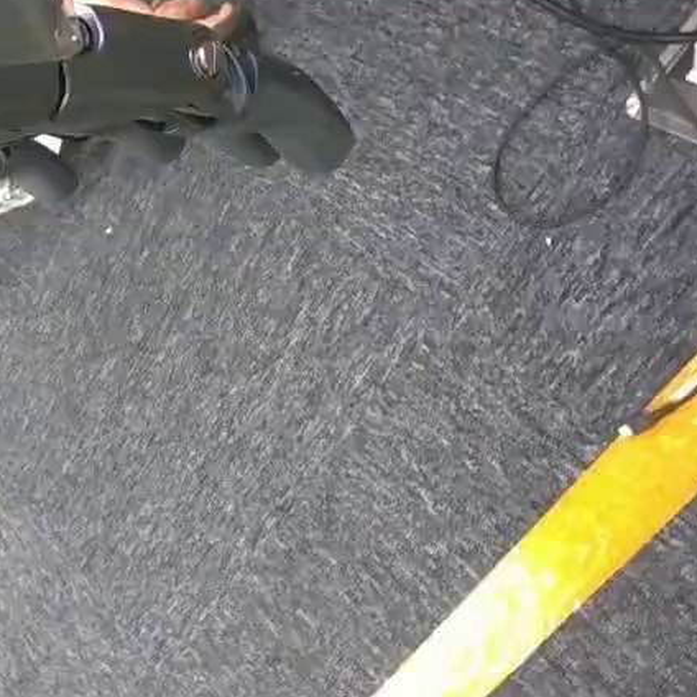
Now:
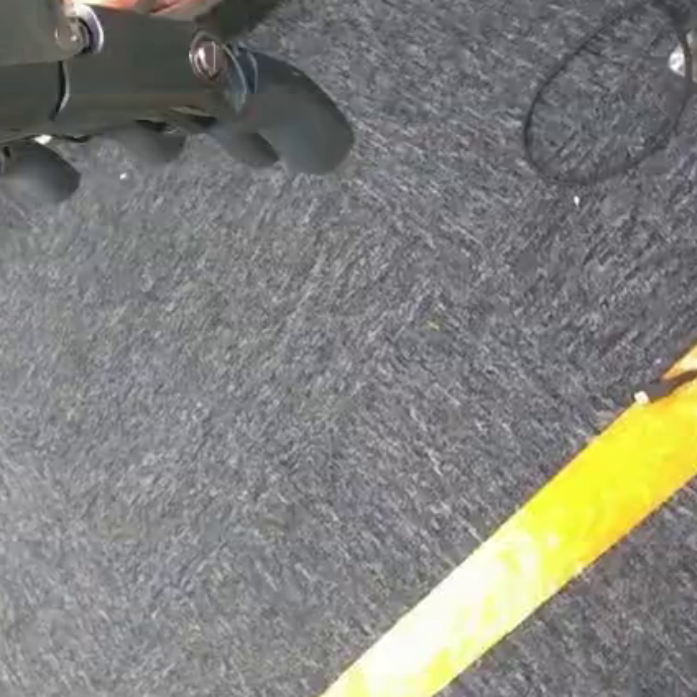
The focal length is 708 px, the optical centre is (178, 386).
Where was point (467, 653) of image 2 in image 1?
[472, 694]
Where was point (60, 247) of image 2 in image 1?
[49, 301]
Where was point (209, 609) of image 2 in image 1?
[213, 658]
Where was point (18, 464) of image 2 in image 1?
[17, 518]
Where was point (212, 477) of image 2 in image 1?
[210, 525]
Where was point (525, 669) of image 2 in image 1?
out of view
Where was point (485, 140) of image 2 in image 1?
[457, 186]
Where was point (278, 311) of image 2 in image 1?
[266, 357]
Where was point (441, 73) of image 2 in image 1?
[411, 123]
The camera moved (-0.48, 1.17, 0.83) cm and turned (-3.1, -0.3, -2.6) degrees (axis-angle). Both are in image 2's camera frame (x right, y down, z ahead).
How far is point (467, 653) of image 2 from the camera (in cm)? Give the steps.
In image 1: (472, 694)
Lens distortion: small
Corrected for the turn = (472, 694) rotated by (3.1, 0.3, 2.6) degrees = (457, 663)
Parallax in x = 457 - 467 = -10 px
Pixels from centre = 457 - 178 = 279 px
Depth = (focal length × move right - pixels from centre × move ahead) / parallax = (708 × (-0.48) - 279 × 0.83) / (-10) = (-339.84 - 231.57) / (-10) = -571.41 / (-10) = 57.1 cm
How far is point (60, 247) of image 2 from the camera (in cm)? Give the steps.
In image 1: (49, 301)
Lens distortion: small
Corrected for the turn = (49, 301) rotated by (3.1, 0.3, 2.6) degrees = (57, 256)
Parallax in y = 256 - 247 = 9 px, too small to triangulate
Depth by eye ≈ 98.8 cm
